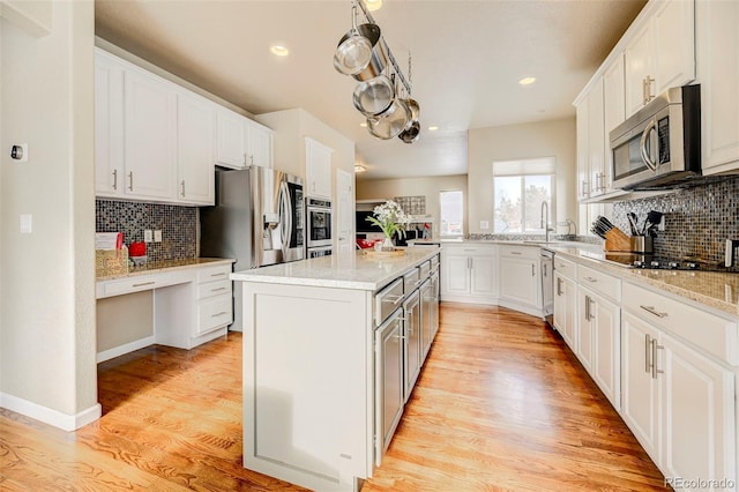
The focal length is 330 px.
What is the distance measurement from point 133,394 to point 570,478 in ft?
8.48

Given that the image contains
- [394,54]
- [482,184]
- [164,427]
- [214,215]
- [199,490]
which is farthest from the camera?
[482,184]

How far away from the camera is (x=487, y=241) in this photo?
15.6 feet

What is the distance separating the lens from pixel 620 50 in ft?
7.72

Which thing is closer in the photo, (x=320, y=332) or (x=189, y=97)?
(x=320, y=332)

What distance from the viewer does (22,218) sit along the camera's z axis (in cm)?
195

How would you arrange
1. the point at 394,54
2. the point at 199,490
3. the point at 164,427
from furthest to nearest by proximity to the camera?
the point at 394,54
the point at 164,427
the point at 199,490

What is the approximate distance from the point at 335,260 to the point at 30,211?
5.91ft

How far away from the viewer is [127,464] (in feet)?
5.04

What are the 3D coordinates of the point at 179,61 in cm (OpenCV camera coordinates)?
(-175, -170, 303)

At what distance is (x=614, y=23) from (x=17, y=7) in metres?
3.77

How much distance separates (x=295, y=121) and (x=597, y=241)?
13.1 feet

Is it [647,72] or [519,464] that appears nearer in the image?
[519,464]

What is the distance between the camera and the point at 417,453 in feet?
5.29

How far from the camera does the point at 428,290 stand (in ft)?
8.66

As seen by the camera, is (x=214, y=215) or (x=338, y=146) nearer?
(x=214, y=215)

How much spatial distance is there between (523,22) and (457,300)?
3530 mm

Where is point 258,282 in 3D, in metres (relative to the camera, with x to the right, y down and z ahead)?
(-0.51, 0.17, 1.51)

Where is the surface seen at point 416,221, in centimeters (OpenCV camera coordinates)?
(131, -69, 917)

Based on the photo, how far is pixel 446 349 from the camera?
301 centimetres

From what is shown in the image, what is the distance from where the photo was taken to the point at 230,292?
3383 millimetres

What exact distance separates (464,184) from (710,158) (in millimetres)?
8183

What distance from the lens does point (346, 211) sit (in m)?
5.46
